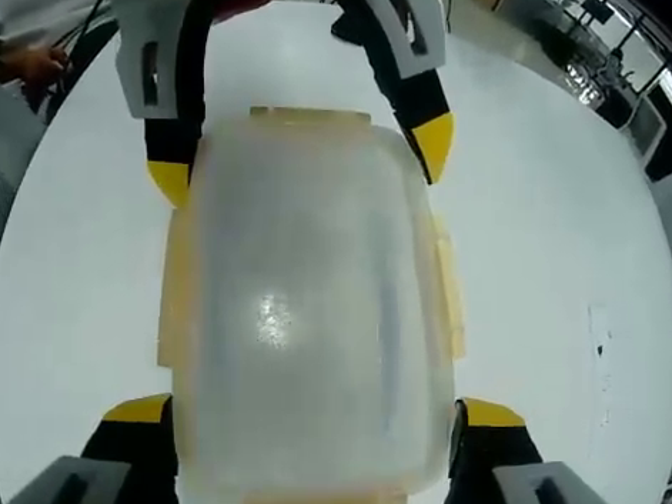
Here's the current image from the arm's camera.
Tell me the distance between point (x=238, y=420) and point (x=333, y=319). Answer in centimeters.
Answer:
Around 6.8 cm, point to point.
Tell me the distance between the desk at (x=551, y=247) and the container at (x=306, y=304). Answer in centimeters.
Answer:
Around 25.8 cm, point to point.
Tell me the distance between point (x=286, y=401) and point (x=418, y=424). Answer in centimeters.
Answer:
Around 6.8 cm, point to point.
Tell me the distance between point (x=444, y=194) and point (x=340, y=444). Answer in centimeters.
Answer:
Around 20.0 cm, point to point.
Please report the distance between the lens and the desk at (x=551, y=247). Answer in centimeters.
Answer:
Around 25.0 cm.
